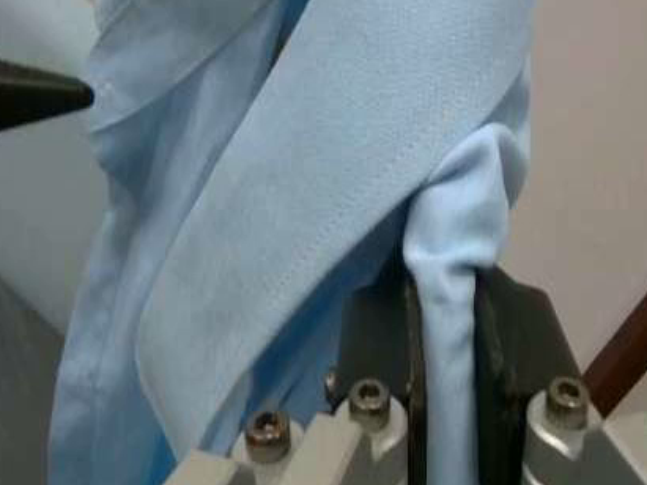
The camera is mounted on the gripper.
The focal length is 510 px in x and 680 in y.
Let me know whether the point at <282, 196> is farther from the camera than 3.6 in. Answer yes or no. yes
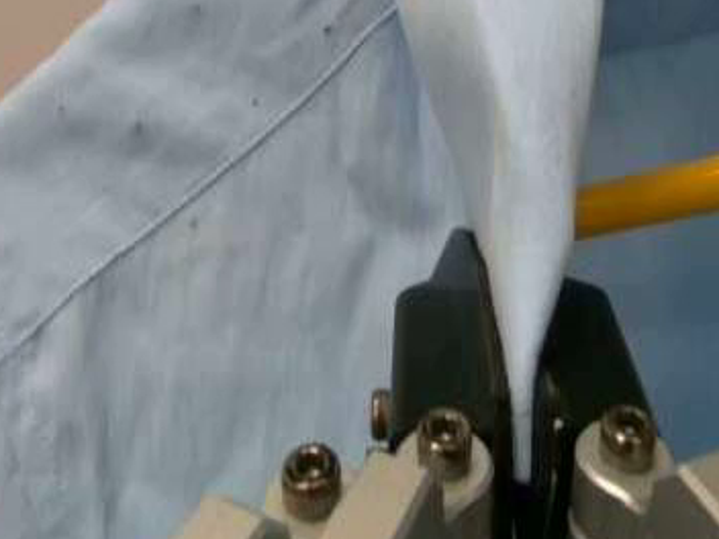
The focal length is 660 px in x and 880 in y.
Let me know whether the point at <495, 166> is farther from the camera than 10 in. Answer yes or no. no
